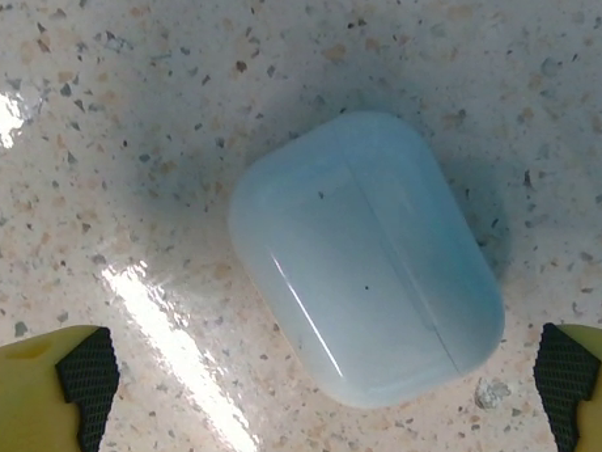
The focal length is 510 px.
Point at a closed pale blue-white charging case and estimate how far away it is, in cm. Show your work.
Position in the image: (368, 260)
Edge pixels: (300, 136), (427, 388)
Size in pixels = √((427 - 300)² + (388 - 136)²) = 282 px
True size ≈ 5.7 cm
Distance = focal length · true size / size in pixels = 510 · 5.7 / 282 = 10.3 cm
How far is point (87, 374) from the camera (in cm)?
8.3
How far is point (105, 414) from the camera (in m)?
0.090
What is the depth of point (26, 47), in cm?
11.3
